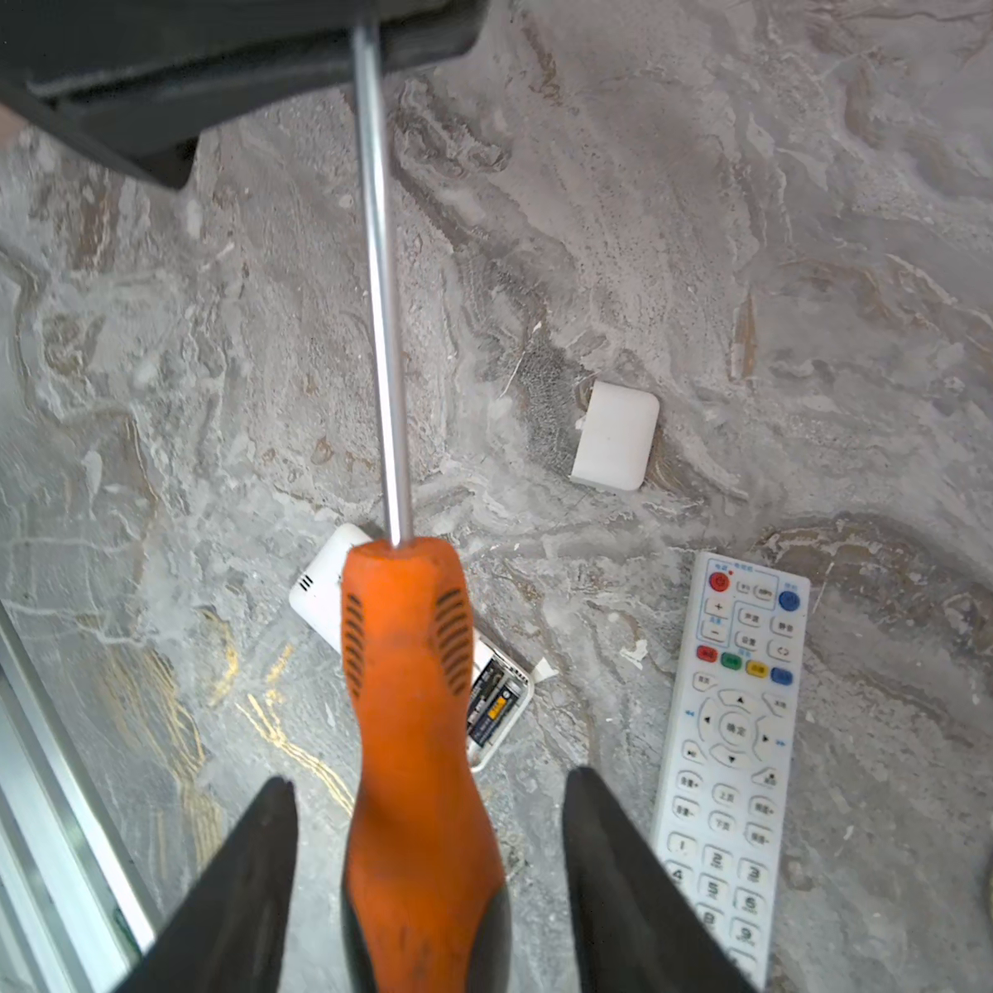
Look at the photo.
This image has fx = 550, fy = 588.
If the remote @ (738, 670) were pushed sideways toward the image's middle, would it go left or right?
Left.
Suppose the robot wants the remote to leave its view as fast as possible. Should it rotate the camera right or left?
Left.
